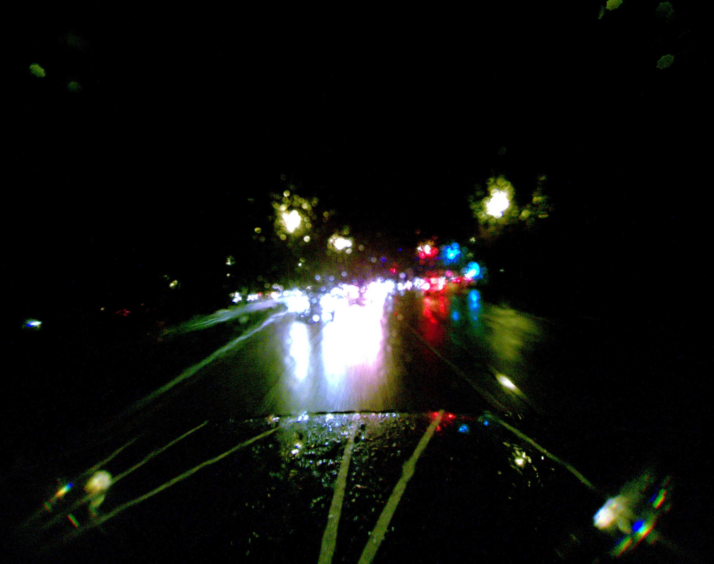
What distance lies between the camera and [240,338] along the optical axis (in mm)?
7685

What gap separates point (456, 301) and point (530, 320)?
315 inches

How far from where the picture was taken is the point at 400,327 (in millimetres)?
8798

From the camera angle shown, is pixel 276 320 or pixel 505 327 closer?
pixel 505 327

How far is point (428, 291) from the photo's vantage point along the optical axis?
2464 centimetres

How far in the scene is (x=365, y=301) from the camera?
19776mm

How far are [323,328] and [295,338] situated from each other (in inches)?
65.9

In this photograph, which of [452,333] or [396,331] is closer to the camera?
[452,333]

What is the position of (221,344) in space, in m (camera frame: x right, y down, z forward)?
(-3.76, 1.62, 6.86)

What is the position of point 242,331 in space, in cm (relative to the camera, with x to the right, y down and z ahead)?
(-394, 159, 851)

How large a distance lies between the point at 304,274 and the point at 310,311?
68690mm

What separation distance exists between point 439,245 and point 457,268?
176 inches

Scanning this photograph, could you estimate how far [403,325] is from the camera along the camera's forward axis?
9217 millimetres

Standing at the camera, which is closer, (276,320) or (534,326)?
(534,326)

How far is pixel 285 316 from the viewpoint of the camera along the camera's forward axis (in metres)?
13.4

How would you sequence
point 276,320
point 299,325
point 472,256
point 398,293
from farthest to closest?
point 472,256, point 398,293, point 276,320, point 299,325

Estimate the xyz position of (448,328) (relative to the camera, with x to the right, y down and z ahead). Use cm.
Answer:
(298, 144, 829)

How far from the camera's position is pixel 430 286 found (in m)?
24.7

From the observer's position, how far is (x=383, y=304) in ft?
57.4

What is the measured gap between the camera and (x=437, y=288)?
24.5 meters

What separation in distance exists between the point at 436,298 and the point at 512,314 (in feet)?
34.7

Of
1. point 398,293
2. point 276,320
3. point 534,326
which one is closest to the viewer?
point 534,326

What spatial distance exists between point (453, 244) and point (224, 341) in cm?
3756
